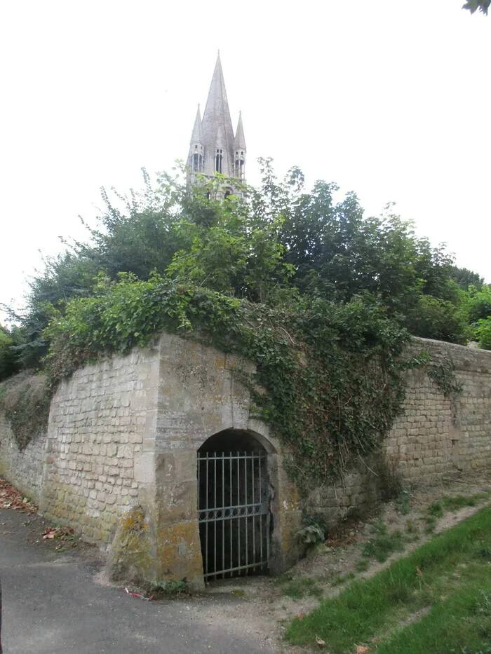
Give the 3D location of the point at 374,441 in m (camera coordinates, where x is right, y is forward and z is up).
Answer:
(2.35, 8.07, -2.07)

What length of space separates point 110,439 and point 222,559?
2328 mm

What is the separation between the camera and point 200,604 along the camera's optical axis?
197 inches

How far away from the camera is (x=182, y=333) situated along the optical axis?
6.00 meters

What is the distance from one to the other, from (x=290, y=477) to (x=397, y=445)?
297 centimetres

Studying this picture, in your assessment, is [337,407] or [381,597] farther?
[337,407]

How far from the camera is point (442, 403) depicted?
10023mm

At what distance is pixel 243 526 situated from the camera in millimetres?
7059

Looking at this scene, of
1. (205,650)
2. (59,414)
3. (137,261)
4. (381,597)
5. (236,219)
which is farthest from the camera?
(137,261)

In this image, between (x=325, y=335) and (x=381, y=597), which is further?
(x=325, y=335)

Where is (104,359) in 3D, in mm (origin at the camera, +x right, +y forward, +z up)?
(-2255, 7102, -526)

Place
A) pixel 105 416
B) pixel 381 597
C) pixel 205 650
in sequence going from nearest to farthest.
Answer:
1. pixel 205 650
2. pixel 381 597
3. pixel 105 416

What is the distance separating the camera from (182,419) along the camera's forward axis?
5770mm

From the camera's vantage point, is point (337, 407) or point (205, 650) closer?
point (205, 650)

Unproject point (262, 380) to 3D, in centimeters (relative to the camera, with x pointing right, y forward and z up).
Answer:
(26, 669, -80)

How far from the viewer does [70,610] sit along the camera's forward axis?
14.8 ft

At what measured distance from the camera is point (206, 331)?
6277mm

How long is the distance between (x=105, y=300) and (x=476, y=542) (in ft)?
20.7

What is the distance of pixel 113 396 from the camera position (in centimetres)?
667

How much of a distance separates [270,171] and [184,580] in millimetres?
11525

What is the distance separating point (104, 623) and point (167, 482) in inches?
61.6

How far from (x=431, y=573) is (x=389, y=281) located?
809 cm

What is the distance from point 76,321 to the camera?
7.67 meters
